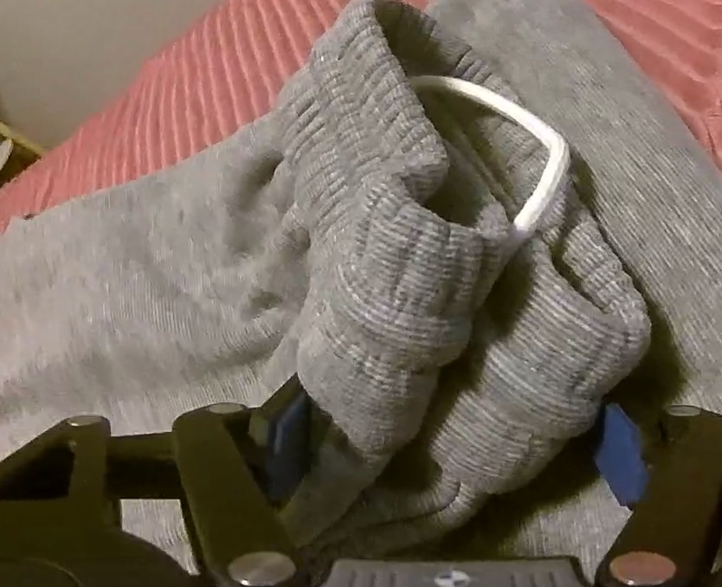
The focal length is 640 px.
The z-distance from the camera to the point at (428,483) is one hundred thirty-three millimetres.
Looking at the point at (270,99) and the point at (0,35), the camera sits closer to the point at (270,99).
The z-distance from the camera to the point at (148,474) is eighty-eight millimetres.
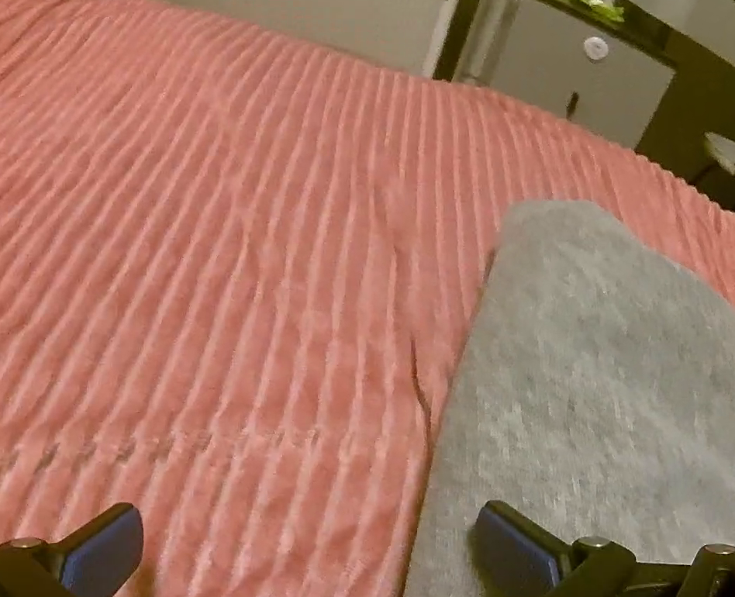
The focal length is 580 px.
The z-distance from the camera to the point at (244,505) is one hundred eighty millimetres.
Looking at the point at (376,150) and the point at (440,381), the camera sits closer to the point at (440,381).
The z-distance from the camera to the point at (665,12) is one thousand one hundred fifty-one millimetres.
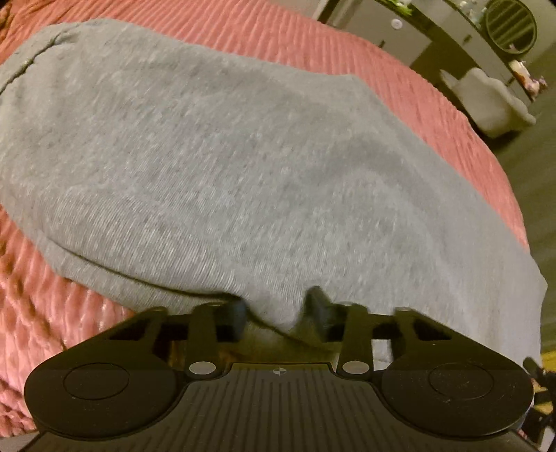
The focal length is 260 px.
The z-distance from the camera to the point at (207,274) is one hundred twenty-seven millimetres.
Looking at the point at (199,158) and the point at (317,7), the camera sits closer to the point at (199,158).
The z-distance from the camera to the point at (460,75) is one thousand one millimetres.
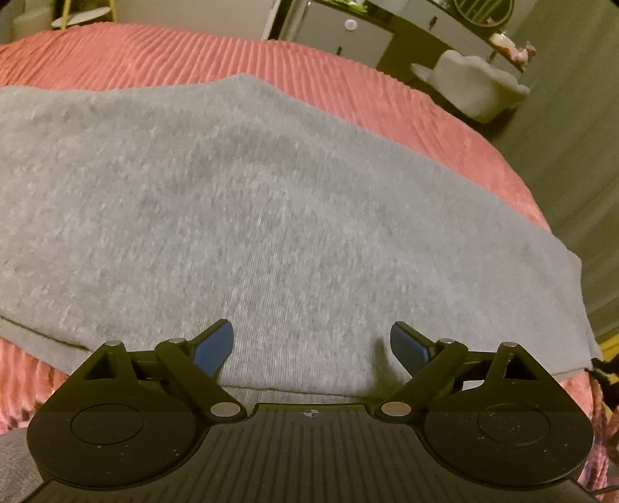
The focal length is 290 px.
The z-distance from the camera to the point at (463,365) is eighty-two millimetres.
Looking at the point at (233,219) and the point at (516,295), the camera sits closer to the point at (233,219).
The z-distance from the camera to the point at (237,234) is one hundred seventy-three millimetres.
